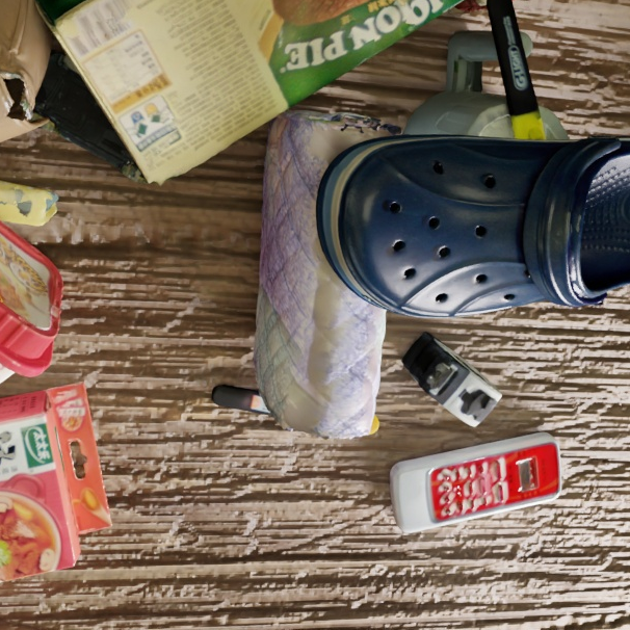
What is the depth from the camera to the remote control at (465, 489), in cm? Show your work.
Edges: (391, 500), (560, 463)
Actual size across the line of sight ≈ 13.2 cm
Size in pixels = √((560 − 391)² + (500 − 463)²) = 173 px
Focal length ≈ 950 px
Depth = focal length × actual size / size in pixels = 950 × 13.2 / 173 = 72.5 cm
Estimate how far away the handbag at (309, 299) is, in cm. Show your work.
Edges: (333, 112), (313, 435)
Actual size across the line of sight ≈ 20.5 cm
Size in pixels = √((333 − 313)² + (435 − 112)²) = 324 px
Depth = focal length × actual size / size in pixels = 950 × 20.5 / 324 = 60.1 cm
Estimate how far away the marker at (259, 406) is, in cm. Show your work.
Edges: (210, 393), (380, 423)
Actual size across the line of sight ≈ 12.4 cm
Size in pixels = √((380 − 210)² + (423 − 393)²) = 173 px
Depth = focal length × actual size / size in pixels = 950 × 12.4 / 173 = 68.1 cm
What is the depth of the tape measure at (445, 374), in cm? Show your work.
Edges: (410, 346), (490, 413)
Actual size across the line of sight ≈ 7.5 cm
Size in pixels = √((490 − 410)² + (413 − 346)²) = 104 px
Depth = focal length × actual size / size in pixels = 950 × 7.5 / 104 = 68.5 cm
